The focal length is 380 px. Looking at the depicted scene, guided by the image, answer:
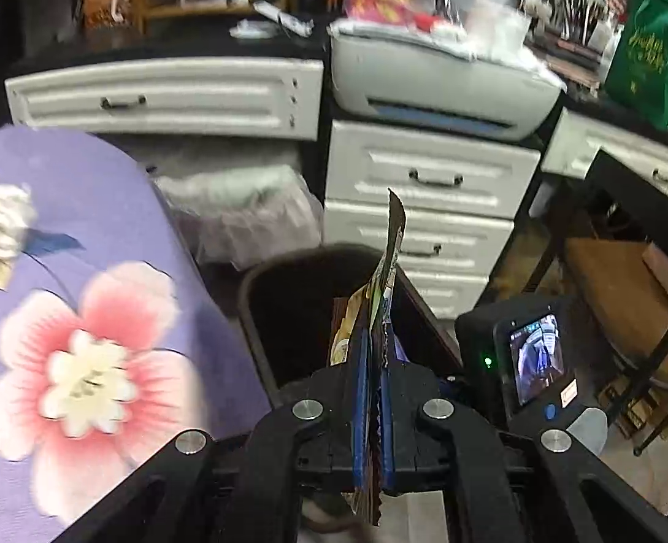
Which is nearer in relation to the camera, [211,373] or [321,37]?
[211,373]

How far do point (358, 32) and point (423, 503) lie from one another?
96.1cm

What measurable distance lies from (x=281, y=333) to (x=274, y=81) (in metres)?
0.418

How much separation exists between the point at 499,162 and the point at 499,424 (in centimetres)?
63.8

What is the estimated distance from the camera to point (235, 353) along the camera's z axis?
26.9 centimetres

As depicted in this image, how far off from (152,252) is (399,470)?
0.226m

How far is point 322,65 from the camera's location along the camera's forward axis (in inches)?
22.32

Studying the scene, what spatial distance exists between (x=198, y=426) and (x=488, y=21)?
0.653 meters

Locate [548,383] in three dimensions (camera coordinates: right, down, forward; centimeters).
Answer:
(12.2, 6.7, 18.6)

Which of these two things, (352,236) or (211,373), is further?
(352,236)

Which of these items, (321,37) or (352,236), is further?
(352,236)

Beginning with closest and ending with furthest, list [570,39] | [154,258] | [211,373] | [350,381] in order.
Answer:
[350,381] → [211,373] → [154,258] → [570,39]

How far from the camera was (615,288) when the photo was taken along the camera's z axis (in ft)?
2.026

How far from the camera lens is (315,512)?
52.4 cm

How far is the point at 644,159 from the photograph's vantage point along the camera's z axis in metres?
0.637

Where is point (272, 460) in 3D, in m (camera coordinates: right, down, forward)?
(-0.012, 0.036, 0.064)

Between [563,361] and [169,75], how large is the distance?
0.712 m

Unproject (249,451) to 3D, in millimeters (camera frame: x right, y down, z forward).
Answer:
(-17, 35, 67)

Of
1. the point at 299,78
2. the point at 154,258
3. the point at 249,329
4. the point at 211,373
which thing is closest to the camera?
the point at 211,373

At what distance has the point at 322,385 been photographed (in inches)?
3.58

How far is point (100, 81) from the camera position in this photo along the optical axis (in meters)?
0.574

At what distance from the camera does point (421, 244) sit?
2.724 ft

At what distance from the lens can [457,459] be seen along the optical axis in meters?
0.061
